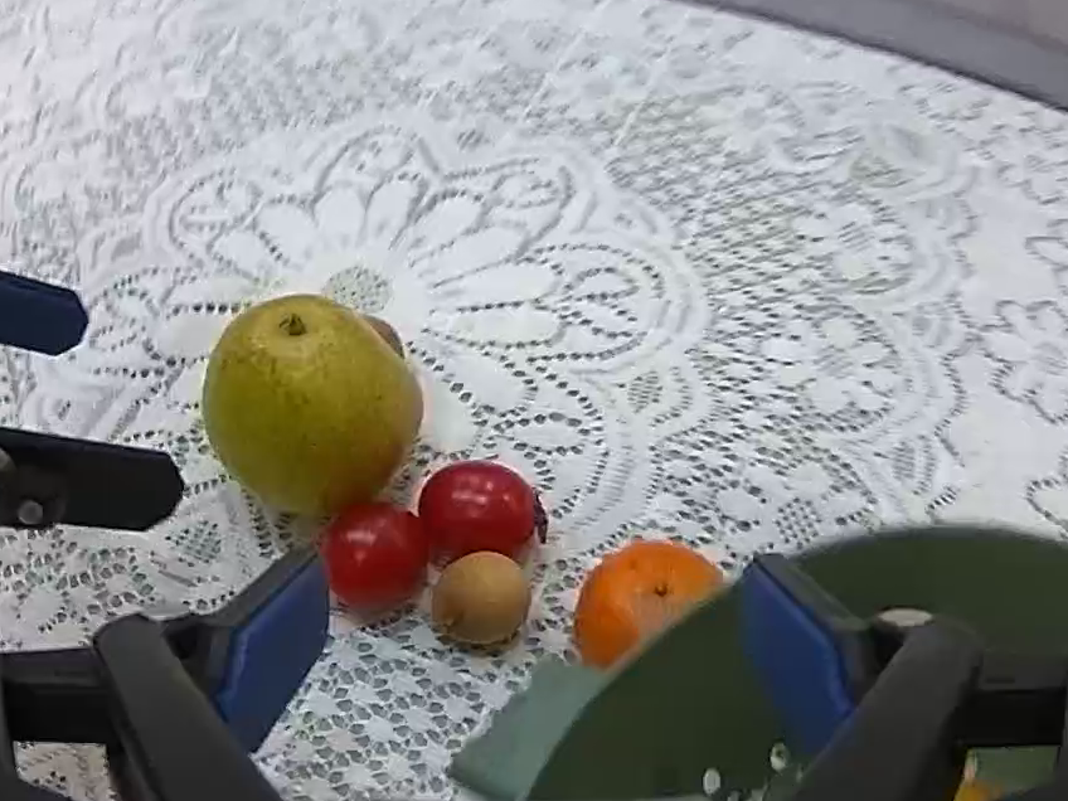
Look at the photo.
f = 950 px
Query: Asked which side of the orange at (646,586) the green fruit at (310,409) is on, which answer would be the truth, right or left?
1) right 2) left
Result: 2) left
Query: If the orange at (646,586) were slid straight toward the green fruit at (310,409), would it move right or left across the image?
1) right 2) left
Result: 2) left
